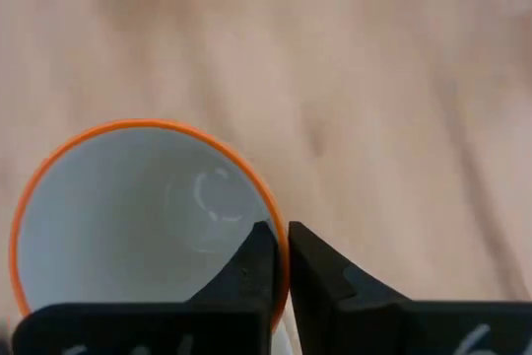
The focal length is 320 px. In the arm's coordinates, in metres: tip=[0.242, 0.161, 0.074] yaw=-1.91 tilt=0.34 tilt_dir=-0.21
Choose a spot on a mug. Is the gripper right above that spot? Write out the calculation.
Mug: at (146, 200)
Spot straight below the gripper: (274, 207)
Gap right in the image ≈ -0.053 m
Gap up in the image ≈ 0.010 m
Image right, in the arm's axes = (cos(yaw), sin(yaw)) = (cos(-1.91), sin(-1.91)) = (-0.333, -0.943)
Image up, in the arm's axes = (-sin(yaw), cos(yaw)) = (0.943, -0.333)
Move = gap right × image right + gap up × image up = -0.053 × (-0.333, -0.943) + 0.010 × (0.943, -0.333) = (0.027, 0.047) m
Goal = tip + move = (0.242, 0.161) + (0.027, 0.047) = (0.269, 0.208) m
Distance to move = √(0.027² + 0.047²) = 0.054 m
Lined up (within 0.02 m)? 0.054 ≥ 0.02, so no
